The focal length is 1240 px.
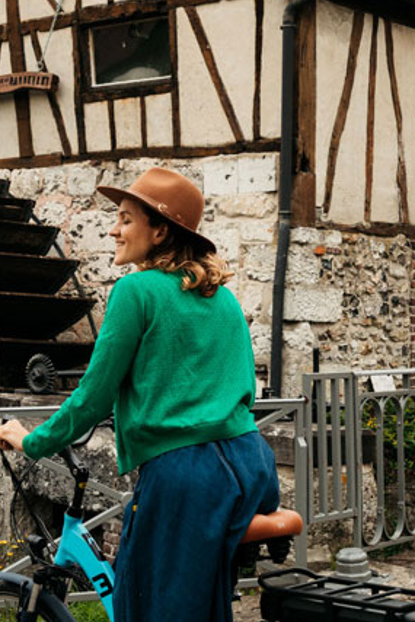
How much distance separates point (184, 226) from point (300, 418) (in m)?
3.39

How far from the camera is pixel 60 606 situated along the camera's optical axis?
10.4 feet

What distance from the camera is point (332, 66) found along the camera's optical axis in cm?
945

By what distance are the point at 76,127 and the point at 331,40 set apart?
2.41m

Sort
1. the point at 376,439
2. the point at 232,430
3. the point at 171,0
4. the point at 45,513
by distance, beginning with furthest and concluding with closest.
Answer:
the point at 171,0, the point at 45,513, the point at 376,439, the point at 232,430

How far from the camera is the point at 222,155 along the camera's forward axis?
31.5 feet

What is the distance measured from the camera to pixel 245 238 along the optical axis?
936cm

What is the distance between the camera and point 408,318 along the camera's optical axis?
10146mm

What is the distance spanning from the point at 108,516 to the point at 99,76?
6.23 meters

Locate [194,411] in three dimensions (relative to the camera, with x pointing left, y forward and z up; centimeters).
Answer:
(3, 267, -21)

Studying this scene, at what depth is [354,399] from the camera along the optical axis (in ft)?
21.0

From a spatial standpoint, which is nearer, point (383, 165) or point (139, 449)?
point (139, 449)

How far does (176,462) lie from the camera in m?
2.65

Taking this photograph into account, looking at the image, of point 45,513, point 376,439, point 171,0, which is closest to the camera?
point 376,439

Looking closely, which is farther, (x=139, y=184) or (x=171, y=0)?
(x=171, y=0)

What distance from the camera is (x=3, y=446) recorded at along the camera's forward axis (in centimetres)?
303

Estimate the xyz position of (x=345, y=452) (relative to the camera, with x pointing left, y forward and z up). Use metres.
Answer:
(-0.73, 6.66, -0.74)

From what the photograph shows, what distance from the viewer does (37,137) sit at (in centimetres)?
1090

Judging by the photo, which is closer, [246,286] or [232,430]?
[232,430]

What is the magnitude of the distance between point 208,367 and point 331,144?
6.94 meters

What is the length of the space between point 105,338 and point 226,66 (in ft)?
23.5

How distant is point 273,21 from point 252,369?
686 cm

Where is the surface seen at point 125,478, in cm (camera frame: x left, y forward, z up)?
(47, 712, -96)
